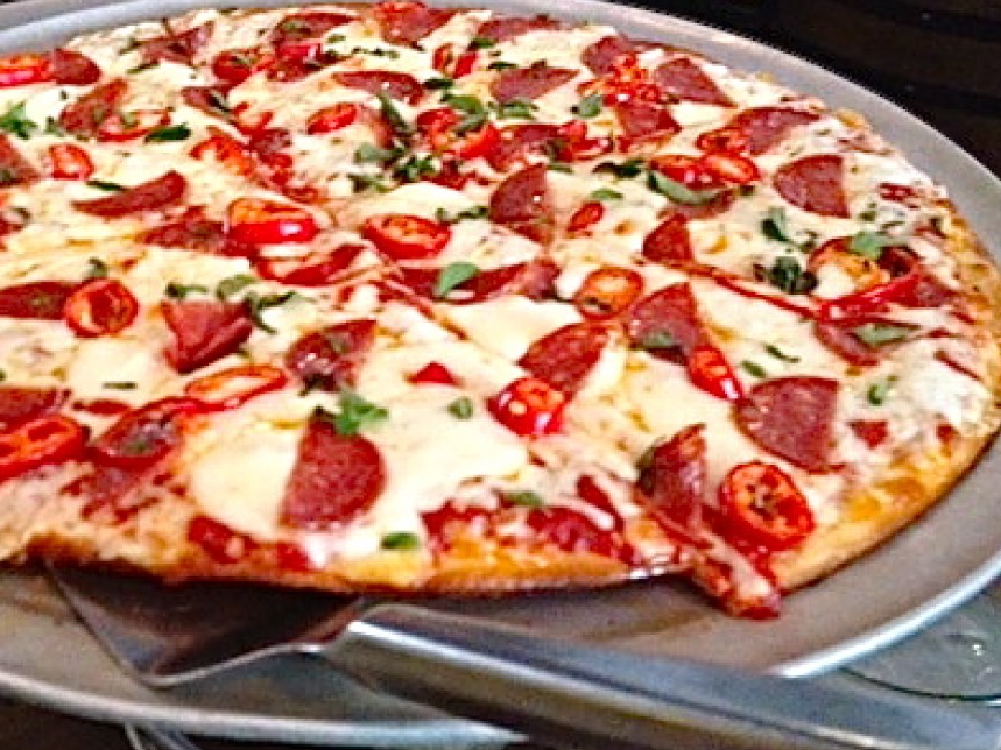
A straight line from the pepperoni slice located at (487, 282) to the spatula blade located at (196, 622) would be 18cm long.
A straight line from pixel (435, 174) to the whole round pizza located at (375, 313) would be 12cm long.
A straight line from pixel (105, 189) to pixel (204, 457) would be 18cm long.
